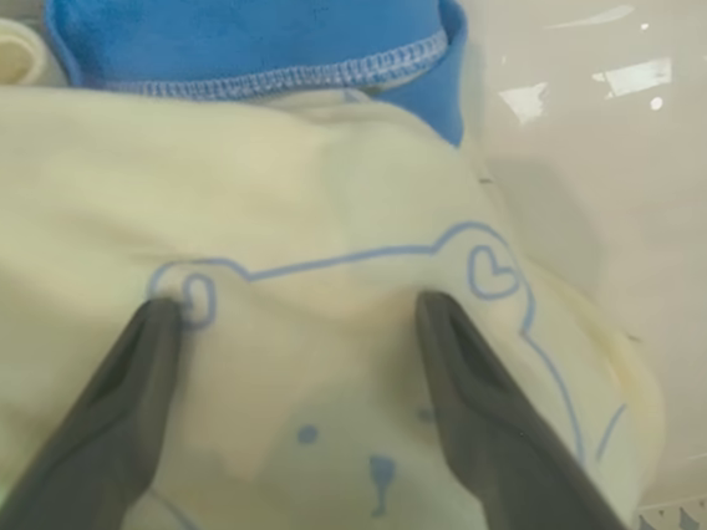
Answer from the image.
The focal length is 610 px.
The distance from the camera to the spot at [620, 208] is 18 cm.
The spot at [677, 121] appears at a camera distance of 17 cm.
Between the spot at [605, 31] and the spot at [690, 373], the distance is 10 cm.
In this image, the depth of the spot at [560, 224] is roughly 18 cm.
The distance between the camera and the spot at [610, 212] comes out to 18 cm.
